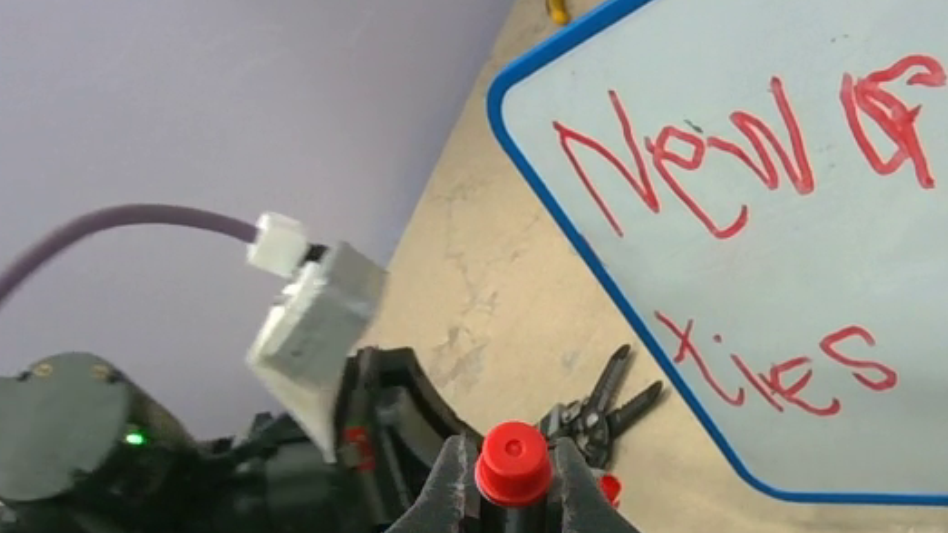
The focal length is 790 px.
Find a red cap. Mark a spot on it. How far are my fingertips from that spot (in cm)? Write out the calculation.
Where the fingertips would meet: at (513, 511), depth ≈ 14.8 cm
Red cap: at (512, 474), depth ≈ 11.1 cm
Ahead = object depth - fingertip depth = 11.1 - 14.8 = -3.7 cm
Right of the fingertips ≈ 0.0 cm
Down from the fingertips ≈ -1.2 cm
Distance = √(ahead² + right² + down²) = √((-3.7)² + 0.0² + (-1.2)²) = 3.9 cm
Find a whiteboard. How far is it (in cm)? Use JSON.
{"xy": [890, 147], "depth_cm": 20.2}
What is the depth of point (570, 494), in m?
0.110
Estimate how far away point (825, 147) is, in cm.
21.2
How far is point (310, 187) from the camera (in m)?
0.756
